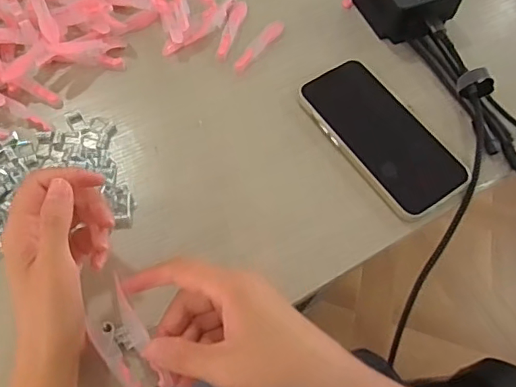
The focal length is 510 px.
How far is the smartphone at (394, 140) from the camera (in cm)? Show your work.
Edge pixels: (319, 76), (443, 202)
True span parallel to the image plane: about 14.8 cm
Span in the image = sqrt((443 - 319)^2 + (202 - 76)^2) = 177 px
Distance from the camera = focal length * true span / span in the image = 510 * 14.8 / 177 = 42.6 cm
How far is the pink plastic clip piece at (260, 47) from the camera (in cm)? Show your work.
Edge pixels: (282, 22), (234, 69)
True span parallel to the image plane: about 6.3 cm
Span in the image = sqrt((282 - 234)^2 + (69 - 22)^2) = 67 px
Distance from the camera = focal length * true span / span in the image = 510 * 6.3 / 67 = 48.0 cm
